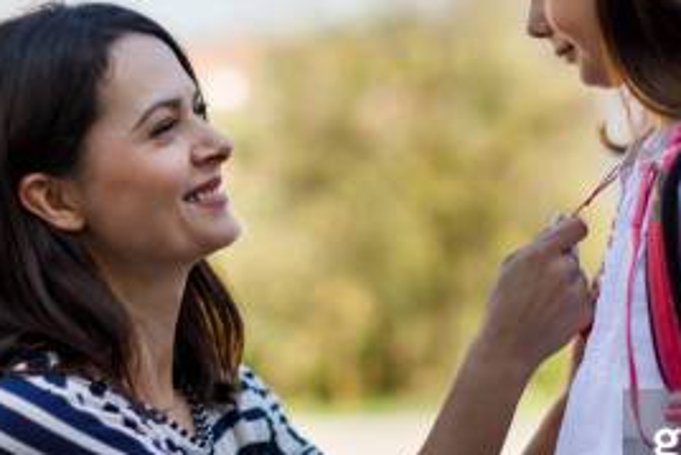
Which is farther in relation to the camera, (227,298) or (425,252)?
(425,252)

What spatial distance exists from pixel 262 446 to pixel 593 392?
2.28ft

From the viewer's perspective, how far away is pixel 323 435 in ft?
35.7

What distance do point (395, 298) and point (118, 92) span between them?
21007 mm

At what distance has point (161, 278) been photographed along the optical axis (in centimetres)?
220

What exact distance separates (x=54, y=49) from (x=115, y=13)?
12 centimetres

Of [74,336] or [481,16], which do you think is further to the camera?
[481,16]

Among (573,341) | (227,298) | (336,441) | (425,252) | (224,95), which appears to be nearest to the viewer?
(573,341)

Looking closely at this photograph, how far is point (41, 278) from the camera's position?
2085 mm

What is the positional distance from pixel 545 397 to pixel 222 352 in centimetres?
1554

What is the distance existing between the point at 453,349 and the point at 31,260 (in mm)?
21342

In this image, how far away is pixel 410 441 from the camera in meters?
10.4

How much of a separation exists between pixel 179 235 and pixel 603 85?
23.1 inches

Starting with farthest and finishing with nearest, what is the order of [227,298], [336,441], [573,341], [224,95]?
[224,95] > [336,441] > [227,298] > [573,341]

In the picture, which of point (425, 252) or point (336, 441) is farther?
point (425, 252)

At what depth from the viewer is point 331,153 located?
77.7ft

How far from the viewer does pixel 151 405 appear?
2.15 metres

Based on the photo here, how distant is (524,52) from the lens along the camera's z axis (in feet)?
78.1

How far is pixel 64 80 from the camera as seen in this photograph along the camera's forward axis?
6.87 feet

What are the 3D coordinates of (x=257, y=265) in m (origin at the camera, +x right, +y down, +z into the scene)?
(-1.13, 0.53, 22.67)

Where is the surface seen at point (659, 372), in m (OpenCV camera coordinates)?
(0.33, 0.15, 1.68)

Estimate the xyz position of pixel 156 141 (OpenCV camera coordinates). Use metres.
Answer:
(-0.24, -0.11, 2.13)

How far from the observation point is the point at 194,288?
241 centimetres
